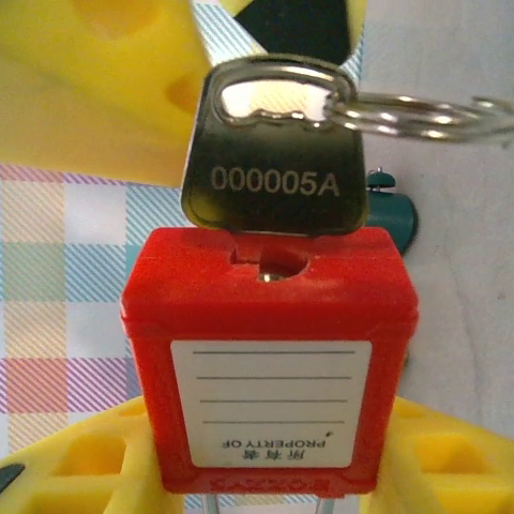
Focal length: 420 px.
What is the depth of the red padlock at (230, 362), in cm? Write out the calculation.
True span ≈ 3.7 cm
Edges: (136, 363), (403, 362)
Span in pixels = √((403 - 136)² + (363 - 362)²) = 267 px
Depth = focal length × true span / span in pixels = 420 × 3.7 / 267 = 5.8 cm
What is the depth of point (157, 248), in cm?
6.2
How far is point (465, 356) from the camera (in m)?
0.35
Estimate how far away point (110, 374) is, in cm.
65.5
